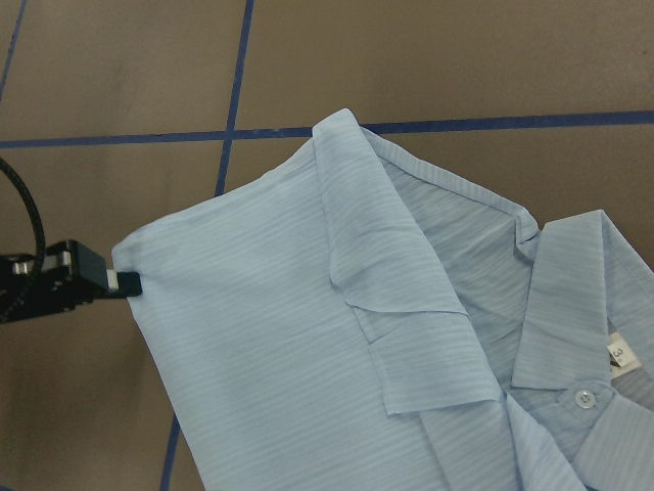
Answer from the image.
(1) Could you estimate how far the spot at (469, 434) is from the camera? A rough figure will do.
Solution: About 32 centimetres
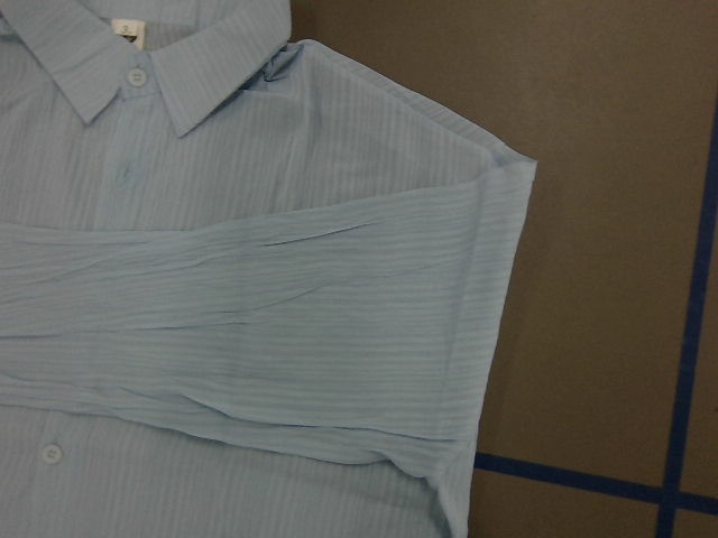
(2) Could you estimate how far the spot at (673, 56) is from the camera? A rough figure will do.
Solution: About 34 centimetres
